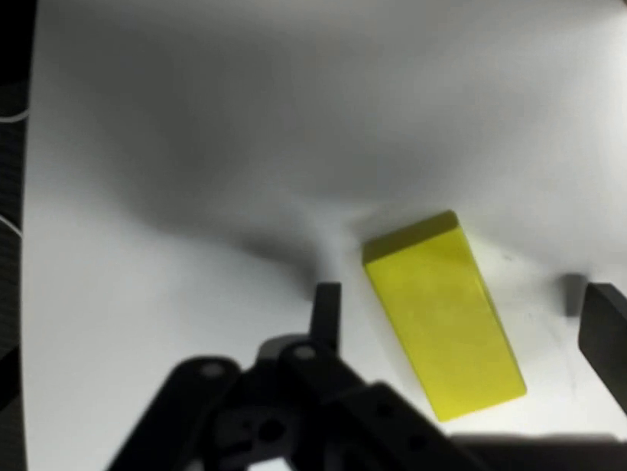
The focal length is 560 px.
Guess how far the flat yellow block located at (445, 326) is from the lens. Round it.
6 inches
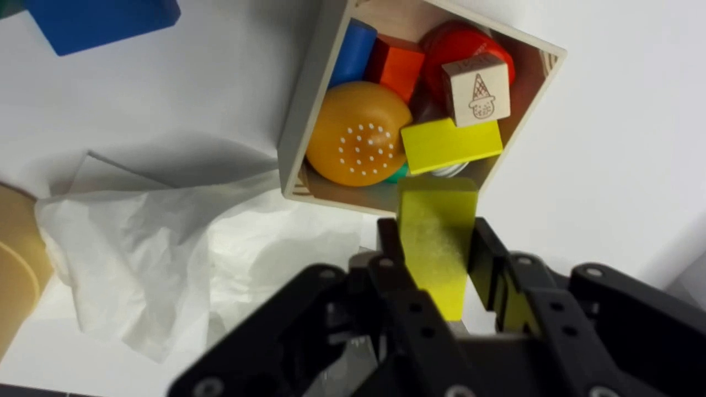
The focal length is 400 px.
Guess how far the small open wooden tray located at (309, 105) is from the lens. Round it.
9 inches
